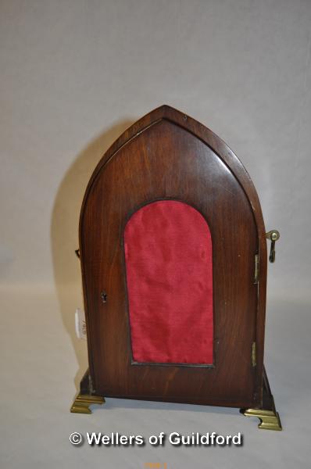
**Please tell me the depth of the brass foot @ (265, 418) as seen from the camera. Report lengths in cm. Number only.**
92.4

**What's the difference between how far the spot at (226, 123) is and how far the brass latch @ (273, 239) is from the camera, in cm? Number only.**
37.7

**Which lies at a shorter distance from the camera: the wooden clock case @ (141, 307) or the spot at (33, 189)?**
wooden clock case @ (141, 307)

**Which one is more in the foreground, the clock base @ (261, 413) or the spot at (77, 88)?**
clock base @ (261, 413)

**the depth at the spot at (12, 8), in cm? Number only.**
125.3

